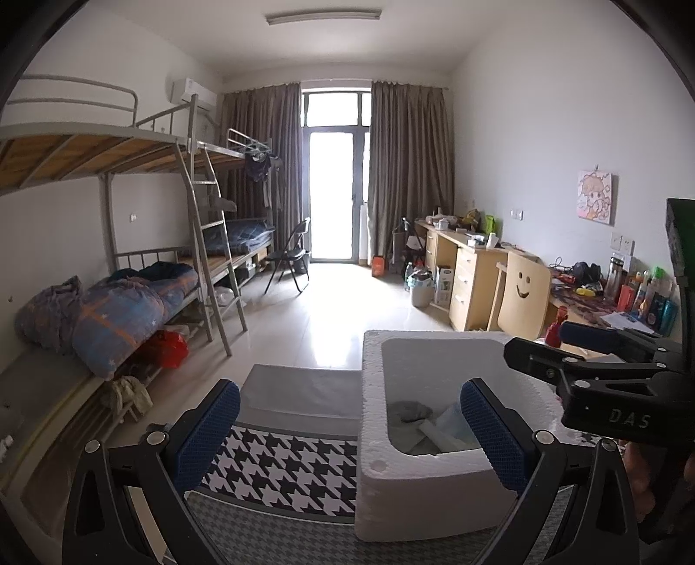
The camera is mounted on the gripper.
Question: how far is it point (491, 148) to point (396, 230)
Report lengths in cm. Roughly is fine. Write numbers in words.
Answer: One hundred fifty-one centimetres

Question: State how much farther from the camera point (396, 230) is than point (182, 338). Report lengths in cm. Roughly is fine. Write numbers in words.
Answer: One hundred sixty-three centimetres

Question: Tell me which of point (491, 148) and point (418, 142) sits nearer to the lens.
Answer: Point (491, 148)

